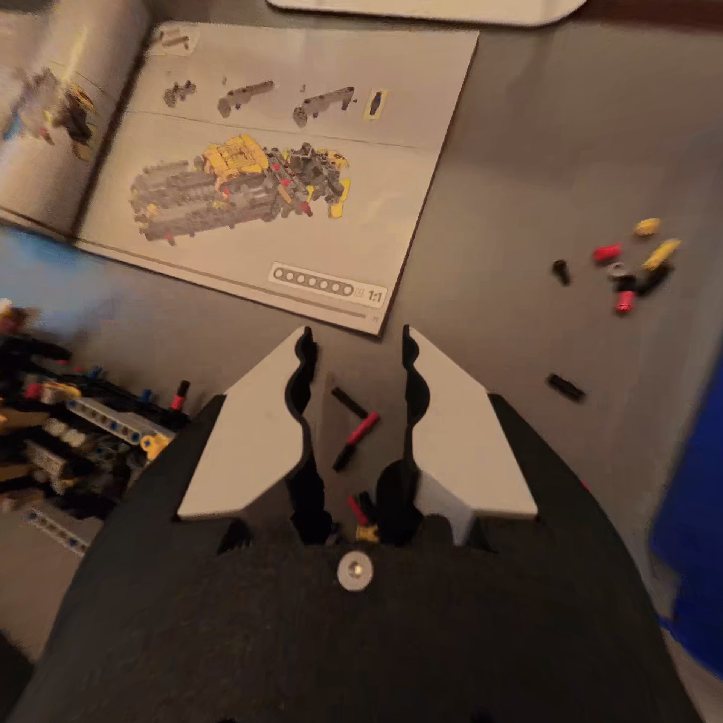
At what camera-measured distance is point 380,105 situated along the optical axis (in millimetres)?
193

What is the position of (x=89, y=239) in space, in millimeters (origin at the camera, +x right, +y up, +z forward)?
(-209, 94, 233)

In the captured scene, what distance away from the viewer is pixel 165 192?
0.221 m

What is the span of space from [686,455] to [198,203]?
312mm

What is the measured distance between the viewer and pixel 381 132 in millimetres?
191

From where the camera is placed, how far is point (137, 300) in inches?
8.67

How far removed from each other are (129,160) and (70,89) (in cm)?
5.0

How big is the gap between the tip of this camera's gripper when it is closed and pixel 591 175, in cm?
15.0

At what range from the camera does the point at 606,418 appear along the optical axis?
0.146 m

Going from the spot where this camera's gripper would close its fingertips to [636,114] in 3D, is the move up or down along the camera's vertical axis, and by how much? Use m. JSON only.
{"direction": "up", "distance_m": 0.116}

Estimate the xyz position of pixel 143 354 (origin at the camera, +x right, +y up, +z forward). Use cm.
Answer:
(-15.4, 0.5, 21.4)

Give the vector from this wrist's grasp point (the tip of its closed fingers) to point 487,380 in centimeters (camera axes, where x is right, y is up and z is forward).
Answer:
(6.7, -2.5, 0.9)

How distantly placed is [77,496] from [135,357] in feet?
0.299

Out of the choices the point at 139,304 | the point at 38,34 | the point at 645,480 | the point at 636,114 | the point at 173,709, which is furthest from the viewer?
the point at 38,34

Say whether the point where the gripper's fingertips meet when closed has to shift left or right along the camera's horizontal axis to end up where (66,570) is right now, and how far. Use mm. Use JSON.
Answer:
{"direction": "left", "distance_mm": 201}

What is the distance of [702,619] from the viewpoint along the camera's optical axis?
0.320 ft

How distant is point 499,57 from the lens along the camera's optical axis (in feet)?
0.594

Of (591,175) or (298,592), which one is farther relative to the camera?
(591,175)

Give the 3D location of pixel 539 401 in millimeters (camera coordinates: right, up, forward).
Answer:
(90, -20, 154)

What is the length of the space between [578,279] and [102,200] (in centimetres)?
33.1

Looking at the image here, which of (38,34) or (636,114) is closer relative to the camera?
(636,114)

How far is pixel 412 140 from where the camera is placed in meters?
0.185

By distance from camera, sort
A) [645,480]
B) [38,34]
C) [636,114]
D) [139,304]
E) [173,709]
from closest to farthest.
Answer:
[173,709] → [645,480] → [636,114] → [139,304] → [38,34]

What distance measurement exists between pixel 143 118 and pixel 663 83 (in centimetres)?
33.6

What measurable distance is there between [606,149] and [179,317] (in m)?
0.274

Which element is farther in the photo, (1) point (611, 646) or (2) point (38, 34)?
(2) point (38, 34)

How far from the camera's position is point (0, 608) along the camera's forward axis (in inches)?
8.53
